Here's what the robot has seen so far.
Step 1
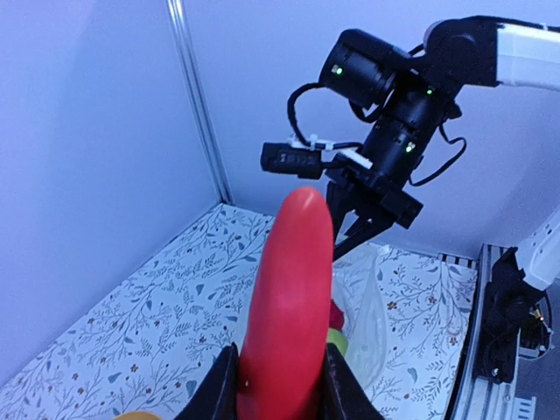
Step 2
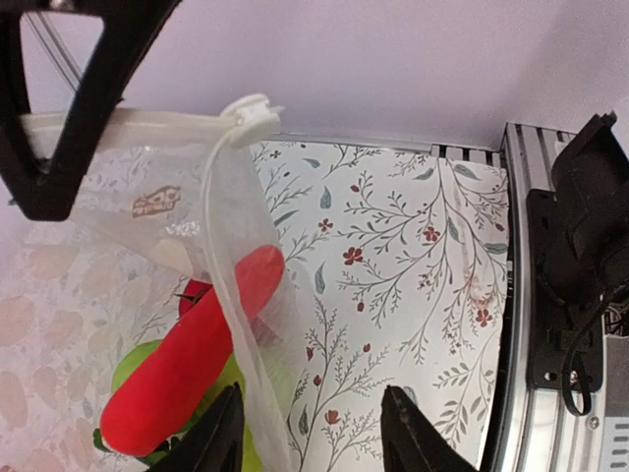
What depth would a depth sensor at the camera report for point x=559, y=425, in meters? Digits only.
0.178

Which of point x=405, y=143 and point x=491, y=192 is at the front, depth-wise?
point x=491, y=192

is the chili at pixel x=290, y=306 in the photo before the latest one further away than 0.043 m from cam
Yes.

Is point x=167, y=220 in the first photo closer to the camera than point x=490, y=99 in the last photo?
No.

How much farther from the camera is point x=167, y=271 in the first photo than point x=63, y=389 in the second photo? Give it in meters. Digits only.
0.383

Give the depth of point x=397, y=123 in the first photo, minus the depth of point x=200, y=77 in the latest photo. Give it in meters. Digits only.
-0.183

